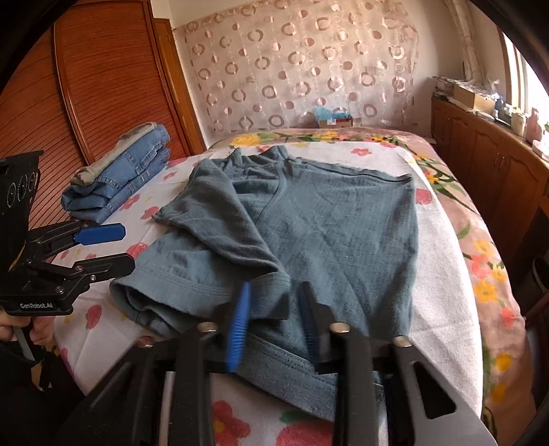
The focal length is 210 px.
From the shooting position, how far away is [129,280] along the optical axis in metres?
0.140

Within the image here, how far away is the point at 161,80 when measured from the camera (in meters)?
0.948

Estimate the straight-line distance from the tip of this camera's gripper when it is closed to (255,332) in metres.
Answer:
0.029

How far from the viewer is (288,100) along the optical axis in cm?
174.7

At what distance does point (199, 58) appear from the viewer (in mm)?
1540

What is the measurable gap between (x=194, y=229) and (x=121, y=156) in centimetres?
30.5

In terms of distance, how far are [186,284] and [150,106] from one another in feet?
4.317

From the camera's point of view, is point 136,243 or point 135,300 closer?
point 135,300

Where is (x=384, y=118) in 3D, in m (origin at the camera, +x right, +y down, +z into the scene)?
(1.030, -1.072, 1.560)

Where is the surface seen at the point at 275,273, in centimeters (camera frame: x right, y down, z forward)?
(0.2, 2.5, 13.5)

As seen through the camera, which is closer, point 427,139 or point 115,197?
point 115,197

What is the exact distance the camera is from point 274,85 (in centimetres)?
166.2

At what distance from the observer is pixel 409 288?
122mm

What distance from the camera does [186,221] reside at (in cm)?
21.7

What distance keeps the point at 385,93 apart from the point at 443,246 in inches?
77.98

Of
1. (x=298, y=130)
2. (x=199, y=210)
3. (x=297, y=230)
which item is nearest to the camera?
(x=297, y=230)

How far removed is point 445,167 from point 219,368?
3.715 feet

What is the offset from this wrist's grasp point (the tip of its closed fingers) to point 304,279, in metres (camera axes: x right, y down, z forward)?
(0.022, -0.004, 0.022)

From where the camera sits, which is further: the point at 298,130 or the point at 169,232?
the point at 298,130

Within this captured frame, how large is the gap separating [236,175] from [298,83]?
1.872 metres

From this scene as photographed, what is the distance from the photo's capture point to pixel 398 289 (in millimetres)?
124

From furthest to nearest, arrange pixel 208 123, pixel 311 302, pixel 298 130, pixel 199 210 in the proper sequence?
1. pixel 208 123
2. pixel 298 130
3. pixel 199 210
4. pixel 311 302

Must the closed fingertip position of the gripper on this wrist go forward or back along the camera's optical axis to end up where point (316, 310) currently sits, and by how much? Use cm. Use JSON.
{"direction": "back", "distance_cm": 4.1}

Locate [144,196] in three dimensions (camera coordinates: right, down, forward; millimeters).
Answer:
(-256, -76, 361)

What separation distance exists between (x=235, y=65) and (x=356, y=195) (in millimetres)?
2152

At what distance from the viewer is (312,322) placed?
8.2 cm

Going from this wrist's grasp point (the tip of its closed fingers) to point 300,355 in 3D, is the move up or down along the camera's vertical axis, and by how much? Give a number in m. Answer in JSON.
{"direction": "down", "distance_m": 0.034}
